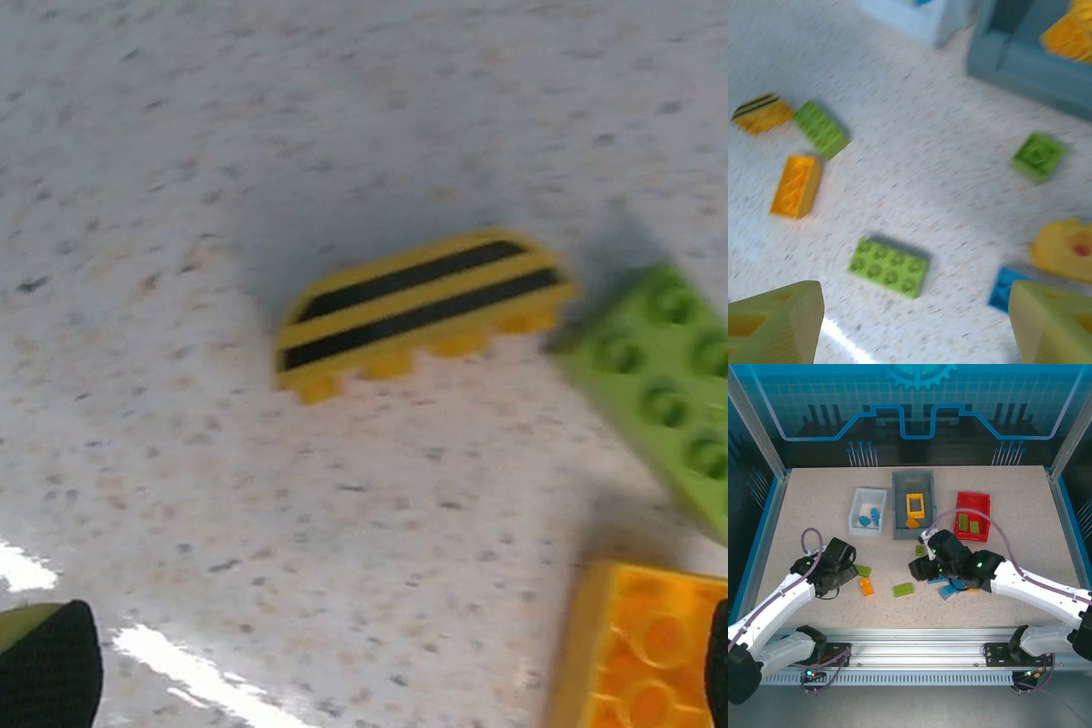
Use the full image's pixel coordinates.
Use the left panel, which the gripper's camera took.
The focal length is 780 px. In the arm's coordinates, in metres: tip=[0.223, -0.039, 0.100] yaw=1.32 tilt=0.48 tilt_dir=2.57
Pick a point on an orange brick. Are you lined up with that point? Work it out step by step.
Orange brick: at (643, 693)
Spot straight below the gripper: (343, 500)
Offset right in the picture ≈ 0.066 m
Offset up in the picture ≈ -0.041 m
Picture right, in the arm's axes = (cos(yaw), sin(yaw)) = (cos(1.32), sin(1.32)) = (0.248, 0.969)
Picture up, in the arm's axes = (-sin(yaw), cos(yaw)) = (-0.969, 0.248)
Move = offset right · picture right + offset up · picture up = 0.066 · (0.248, 0.969) + (-0.041) · (-0.969, 0.248) = (0.056, 0.054) m
Goal = tip + move = (0.223, -0.039) + (0.056, 0.054) = (0.279, 0.015) m
Distance to move = √(0.056² + 0.054²) = 0.078 m
Lined up (within 0.02 m)? 0.078 ≥ 0.02, so no
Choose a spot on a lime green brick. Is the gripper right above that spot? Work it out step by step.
Lime green brick: at (702, 404)
Spot straight below the gripper: (343, 500)
Offset right in the picture ≈ 0.080 m
Offset up in the picture ≈ 0.024 m
Picture right, in the arm's axes = (cos(yaw), sin(yaw)) = (cos(1.32), sin(1.32)) = (0.248, 0.969)
Picture up, in the arm's axes = (-sin(yaw), cos(yaw)) = (-0.969, 0.248)
Move = offset right · picture right + offset up · picture up = 0.080 · (0.248, 0.969) + 0.024 · (-0.969, 0.248) = (-0.003, 0.083) m
Goal = tip + move = (0.223, -0.039) + (-0.003, 0.083) = (0.220, 0.044) m
Distance to move = √((-0.003)² + 0.083²) = 0.083 m
Lined up (within 0.02 m)? 0.083 ≥ 0.02, so no
